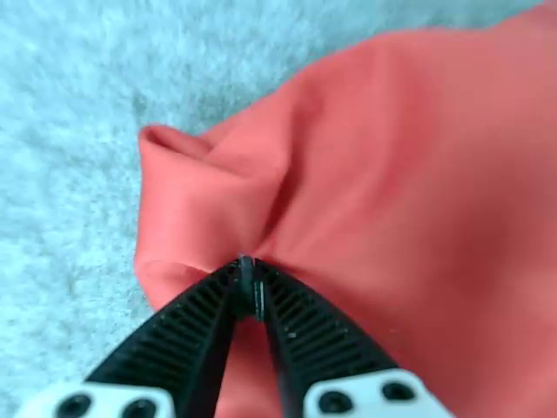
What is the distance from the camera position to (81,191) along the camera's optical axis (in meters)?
0.138

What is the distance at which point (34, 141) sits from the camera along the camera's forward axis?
132 millimetres

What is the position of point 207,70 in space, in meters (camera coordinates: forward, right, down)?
(0.129, -0.020, -0.043)

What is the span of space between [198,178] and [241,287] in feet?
0.118

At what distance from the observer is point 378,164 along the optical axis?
0.416 feet

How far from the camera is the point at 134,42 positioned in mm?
125

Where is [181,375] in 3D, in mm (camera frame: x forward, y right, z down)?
(83, -18, 36)

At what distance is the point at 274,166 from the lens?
0.402ft

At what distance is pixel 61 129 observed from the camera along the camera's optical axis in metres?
0.132

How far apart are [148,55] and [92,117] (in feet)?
0.091

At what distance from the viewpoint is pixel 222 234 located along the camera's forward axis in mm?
125

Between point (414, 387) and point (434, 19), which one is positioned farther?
point (434, 19)

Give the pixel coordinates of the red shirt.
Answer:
[392,174]

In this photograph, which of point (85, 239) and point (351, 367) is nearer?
point (351, 367)

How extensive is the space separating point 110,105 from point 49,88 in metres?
0.020

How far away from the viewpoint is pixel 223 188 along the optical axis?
0.395ft

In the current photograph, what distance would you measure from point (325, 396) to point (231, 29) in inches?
4.22
